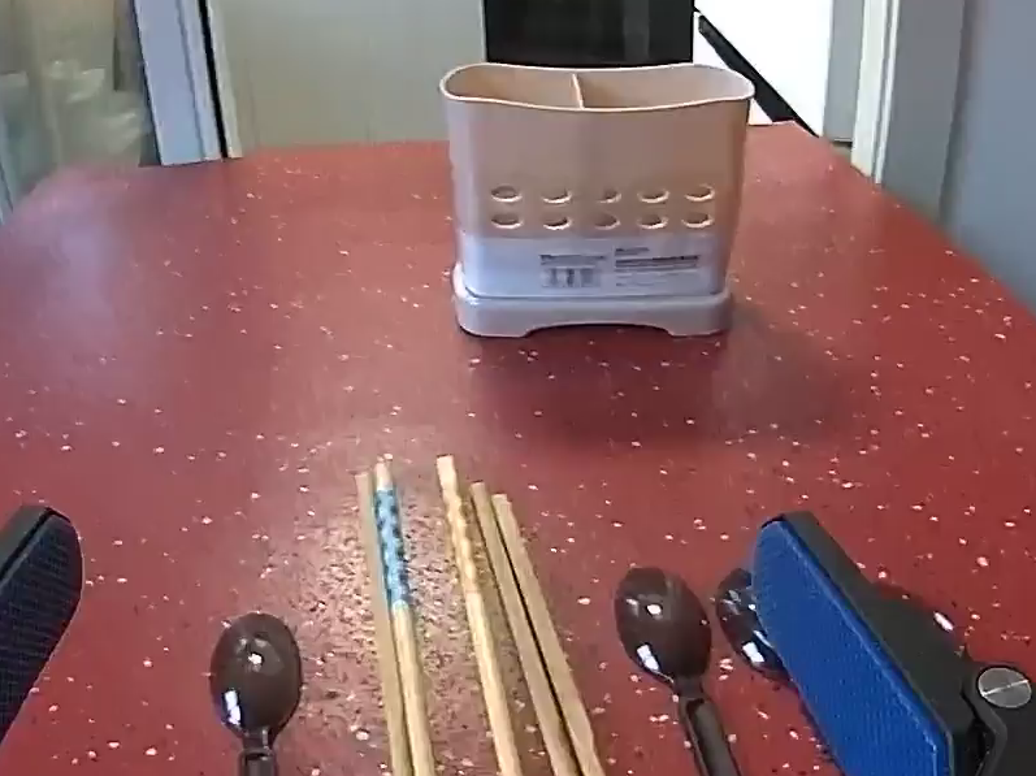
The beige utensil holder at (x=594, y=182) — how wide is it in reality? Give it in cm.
14.5 cm
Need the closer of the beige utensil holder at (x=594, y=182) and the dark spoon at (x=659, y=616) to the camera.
the dark spoon
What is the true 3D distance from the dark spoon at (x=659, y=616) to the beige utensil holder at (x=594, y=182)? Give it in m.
0.209 m
